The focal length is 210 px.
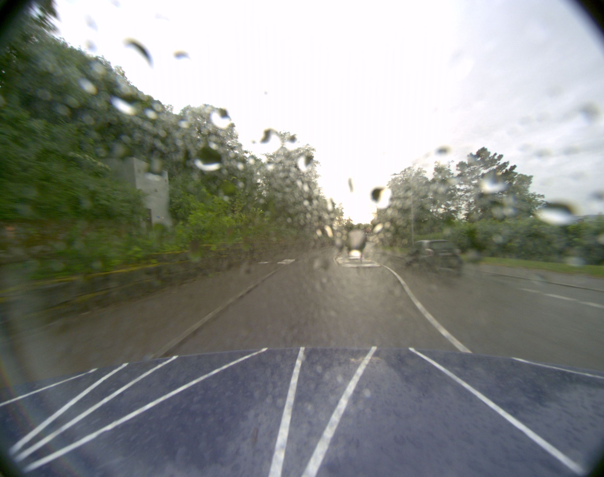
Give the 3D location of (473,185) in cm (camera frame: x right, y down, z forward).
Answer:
(3284, -1067, 4080)

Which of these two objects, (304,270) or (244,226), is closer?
(304,270)

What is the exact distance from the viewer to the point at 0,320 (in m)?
3.04

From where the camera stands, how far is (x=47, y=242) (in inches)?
302

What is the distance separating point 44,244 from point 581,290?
1735 cm

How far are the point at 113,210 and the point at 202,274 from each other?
19.5ft

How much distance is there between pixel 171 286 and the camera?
22.4ft

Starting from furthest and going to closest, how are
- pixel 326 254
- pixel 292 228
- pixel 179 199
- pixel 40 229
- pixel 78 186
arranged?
pixel 292 228 → pixel 326 254 → pixel 179 199 → pixel 78 186 → pixel 40 229

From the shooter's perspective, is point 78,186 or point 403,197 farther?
point 403,197

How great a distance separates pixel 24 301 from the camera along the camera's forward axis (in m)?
3.43

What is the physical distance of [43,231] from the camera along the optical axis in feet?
24.9

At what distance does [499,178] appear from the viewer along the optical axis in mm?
37499

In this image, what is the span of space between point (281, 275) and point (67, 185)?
11.2m

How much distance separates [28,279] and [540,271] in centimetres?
1639

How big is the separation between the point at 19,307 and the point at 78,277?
4.93 feet

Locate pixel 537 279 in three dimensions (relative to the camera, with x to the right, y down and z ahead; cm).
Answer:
(838, 140, 760)

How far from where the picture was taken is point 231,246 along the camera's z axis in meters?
12.8

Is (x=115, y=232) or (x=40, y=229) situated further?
(x=115, y=232)

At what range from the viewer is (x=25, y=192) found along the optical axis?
8.02m

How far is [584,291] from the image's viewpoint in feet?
19.9

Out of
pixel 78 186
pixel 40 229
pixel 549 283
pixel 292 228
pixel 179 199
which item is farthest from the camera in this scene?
pixel 292 228

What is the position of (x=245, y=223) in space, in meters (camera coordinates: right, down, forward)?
(-5.29, -1.58, 19.37)

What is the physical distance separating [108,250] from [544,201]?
227 ft
